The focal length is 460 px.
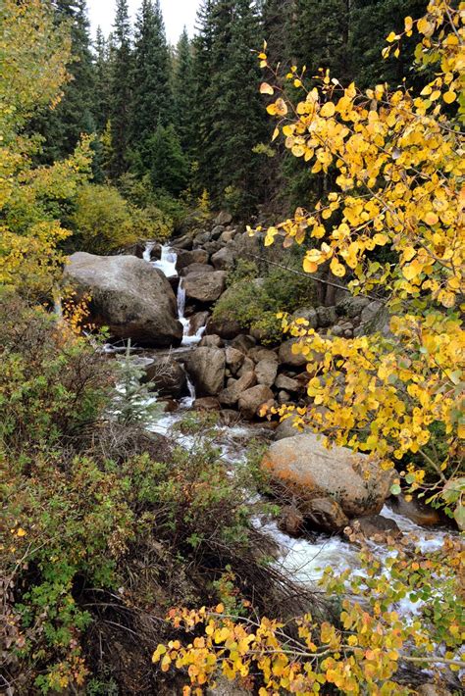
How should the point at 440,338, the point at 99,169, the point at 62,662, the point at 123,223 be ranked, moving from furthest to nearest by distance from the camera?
the point at 99,169, the point at 123,223, the point at 62,662, the point at 440,338

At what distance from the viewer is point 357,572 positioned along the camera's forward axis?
5.88 metres

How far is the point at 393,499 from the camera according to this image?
7613mm

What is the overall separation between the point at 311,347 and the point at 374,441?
0.52m

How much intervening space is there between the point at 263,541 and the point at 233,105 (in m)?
24.3

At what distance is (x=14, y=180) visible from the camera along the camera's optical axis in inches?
301

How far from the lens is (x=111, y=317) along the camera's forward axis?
1369cm

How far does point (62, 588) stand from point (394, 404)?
238 cm

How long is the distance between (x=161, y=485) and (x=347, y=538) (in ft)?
11.7

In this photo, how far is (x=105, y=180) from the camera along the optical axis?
27.8 meters

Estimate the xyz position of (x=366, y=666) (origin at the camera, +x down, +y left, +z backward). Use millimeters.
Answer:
(1179, -496, -1693)

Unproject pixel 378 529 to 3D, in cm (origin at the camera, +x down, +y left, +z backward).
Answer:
(263, -211, -661)

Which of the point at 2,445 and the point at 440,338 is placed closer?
the point at 440,338

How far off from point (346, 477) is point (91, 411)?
4.10m

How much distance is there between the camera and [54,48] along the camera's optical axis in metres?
8.69

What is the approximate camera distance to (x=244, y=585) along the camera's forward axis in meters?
4.00

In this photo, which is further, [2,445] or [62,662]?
[2,445]

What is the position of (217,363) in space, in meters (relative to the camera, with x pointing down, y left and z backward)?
(0.40, 0.40, -12.16)

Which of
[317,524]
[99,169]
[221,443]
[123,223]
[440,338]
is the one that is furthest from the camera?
[99,169]

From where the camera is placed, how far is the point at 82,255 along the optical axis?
51.0 ft

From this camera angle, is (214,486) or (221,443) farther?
(221,443)

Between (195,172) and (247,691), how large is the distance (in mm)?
31609

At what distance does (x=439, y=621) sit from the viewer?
2.47 m
